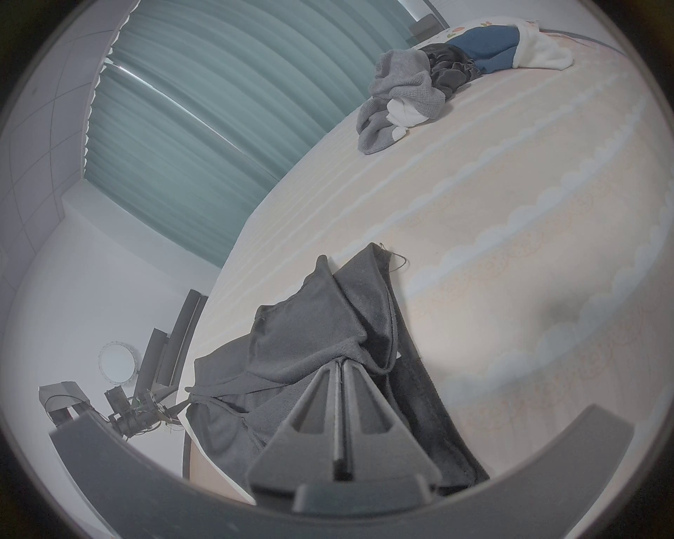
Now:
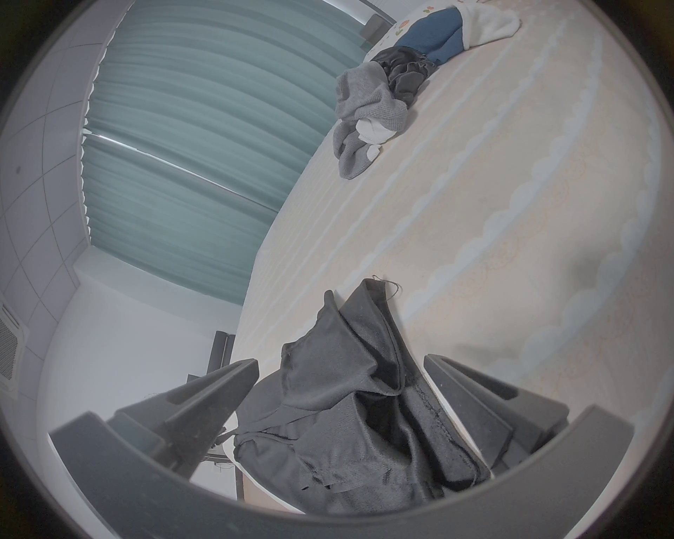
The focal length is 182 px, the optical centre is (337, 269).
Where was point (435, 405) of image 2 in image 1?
[430, 394]
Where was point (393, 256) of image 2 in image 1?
[404, 229]
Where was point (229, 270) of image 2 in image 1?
[216, 230]
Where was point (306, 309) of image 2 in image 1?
[292, 274]
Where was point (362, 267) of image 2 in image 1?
[366, 237]
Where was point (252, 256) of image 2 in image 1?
[243, 220]
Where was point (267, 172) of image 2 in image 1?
[278, 138]
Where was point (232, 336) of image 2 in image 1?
[205, 297]
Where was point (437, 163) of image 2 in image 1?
[466, 152]
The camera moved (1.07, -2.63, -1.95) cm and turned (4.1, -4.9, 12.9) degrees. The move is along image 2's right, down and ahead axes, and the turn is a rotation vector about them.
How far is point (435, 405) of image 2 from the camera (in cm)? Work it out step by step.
Same point in image 1: (430, 394)
Lens distortion: too large to triangulate
Depth by eye ≈ 9.1 cm
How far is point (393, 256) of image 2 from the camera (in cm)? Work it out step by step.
Same point in image 1: (404, 229)
Lens distortion: small
Corrected for the turn = (404, 229) rotated by (-4.1, 4.9, -12.9) degrees = (411, 225)
Shift in y = 225 - 256 = -31 px
Pixels from centre = 225 - 269 = -44 px
Depth = (focal length · move down - pixels from centre · move ahead) / shift = (182 · (-2.63) - (-44) · (-1.95)) / (-31) = (-478.66 - 85.8) / (-31) = -564.46 / (-31) = 18.2 cm
